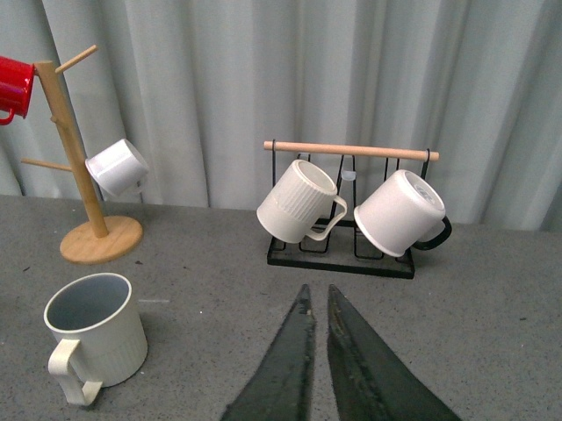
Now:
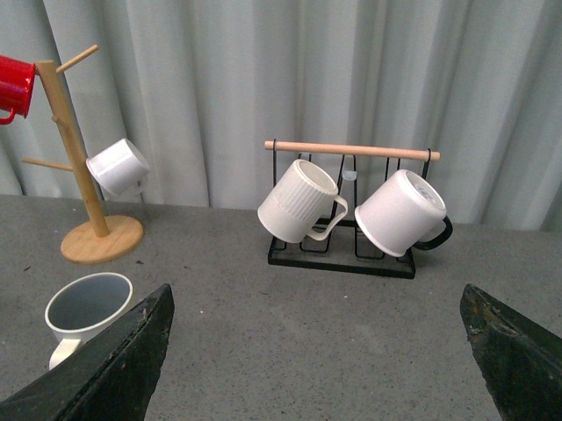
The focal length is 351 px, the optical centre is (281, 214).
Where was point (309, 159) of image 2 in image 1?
[308, 159]
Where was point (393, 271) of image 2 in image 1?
[393, 271]
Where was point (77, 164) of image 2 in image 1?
[77, 165]
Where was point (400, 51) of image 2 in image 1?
[399, 51]
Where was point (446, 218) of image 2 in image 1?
[445, 218]
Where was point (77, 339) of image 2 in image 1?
[76, 340]
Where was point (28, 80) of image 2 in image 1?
[27, 80]
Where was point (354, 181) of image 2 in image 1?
[353, 182]
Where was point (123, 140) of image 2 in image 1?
[122, 141]
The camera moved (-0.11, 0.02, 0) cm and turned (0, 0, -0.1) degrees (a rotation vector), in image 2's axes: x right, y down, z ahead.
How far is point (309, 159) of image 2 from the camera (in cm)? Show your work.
Match in image 1: (308, 159)
Lens distortion: small
With the camera's turn undone = (308, 159) rotated by (0, 0, 0.1) degrees = (308, 159)
Disparity in x = 308 - 309 = -1 px, too small to triangulate
Depth ≈ 54.2 cm
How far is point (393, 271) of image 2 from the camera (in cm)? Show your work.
Match in image 1: (393, 271)
Lens distortion: small
With the camera's turn undone = (393, 271) rotated by (0, 0, 0.1) degrees = (393, 271)
Disparity in x = 393 - 393 = 0 px, too small to triangulate
Depth ≈ 52.1 cm
